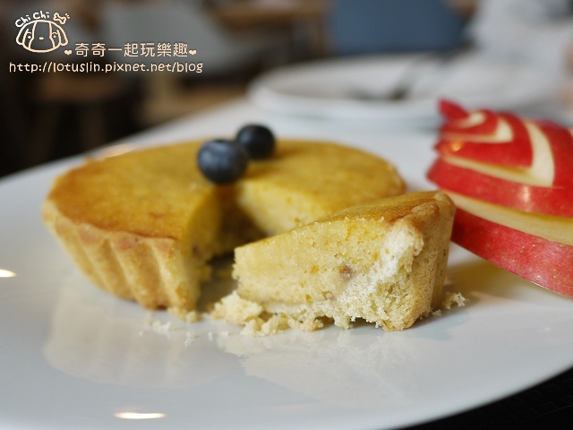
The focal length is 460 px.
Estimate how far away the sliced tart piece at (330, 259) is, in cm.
11.2
